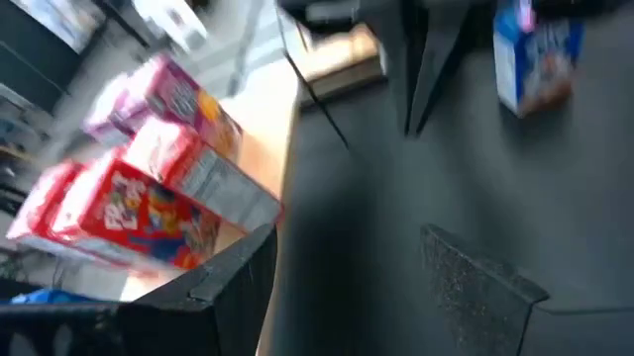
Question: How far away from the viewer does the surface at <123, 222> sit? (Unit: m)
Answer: 0.241 meters.

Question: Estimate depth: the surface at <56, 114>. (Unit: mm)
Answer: 4064 millimeters.

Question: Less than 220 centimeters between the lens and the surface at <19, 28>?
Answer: No.

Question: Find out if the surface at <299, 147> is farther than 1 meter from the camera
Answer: No.

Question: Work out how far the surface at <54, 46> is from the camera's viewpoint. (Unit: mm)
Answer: 3986 millimeters.

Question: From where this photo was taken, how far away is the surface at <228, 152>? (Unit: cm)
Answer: 35.8 centimeters.

